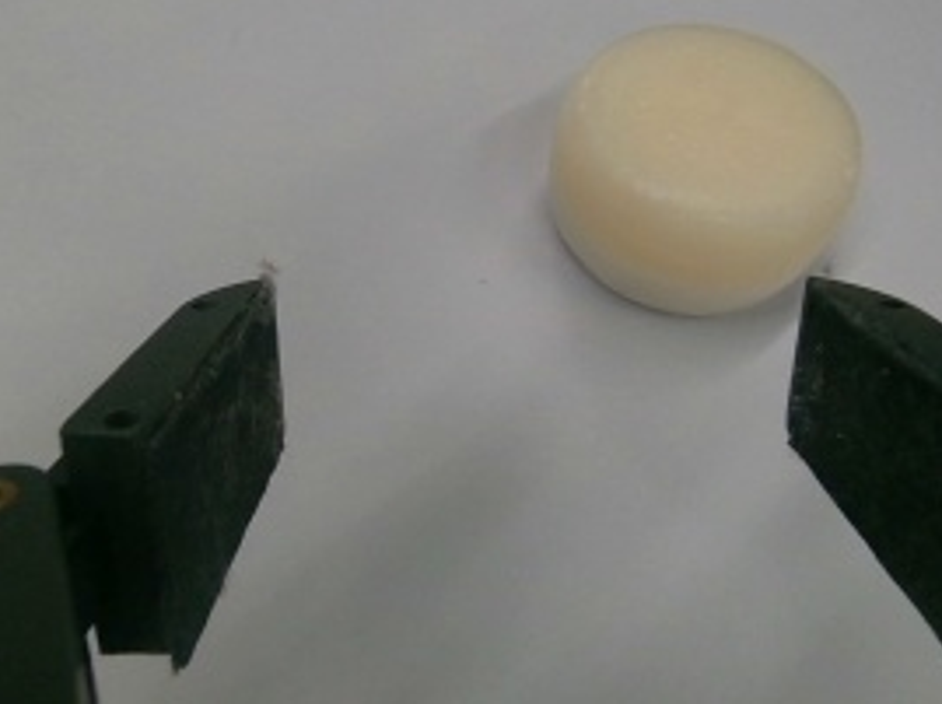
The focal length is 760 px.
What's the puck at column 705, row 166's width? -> I'd put it at 0.064 m.
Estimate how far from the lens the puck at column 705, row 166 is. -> Approximately 0.154 m.
